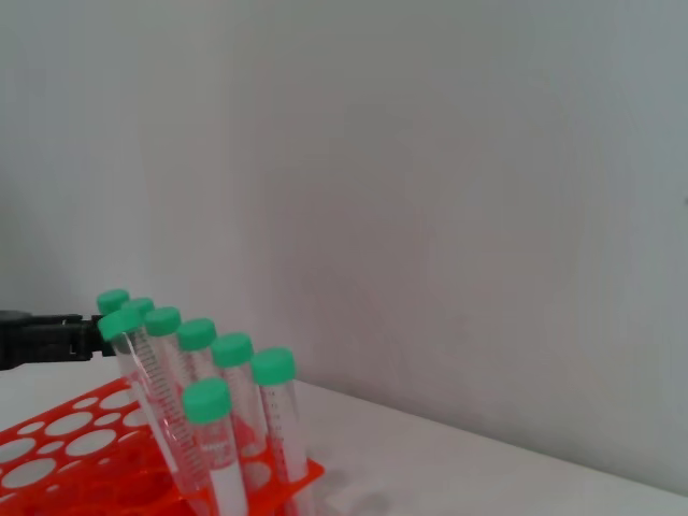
The rack at x=65, y=452 is less than 20 cm from camera, true? (Y/N)
N
the spot at x=585, y=108 vs the spot at x=505, y=484, which is further away
Depth comparison of the spot at x=585, y=108 and the spot at x=505, y=484: the farther is the spot at x=505, y=484.
Is the distance from the camera to the spot at x=170, y=360 smaller than the distance from the camera to the spot at x=3, y=62? (Y/N)
Y
Who is nearer to the camera, the spot at x=281, y=190 or the spot at x=412, y=53?
Between the spot at x=281, y=190 and the spot at x=412, y=53, the one closer to the camera is the spot at x=412, y=53.
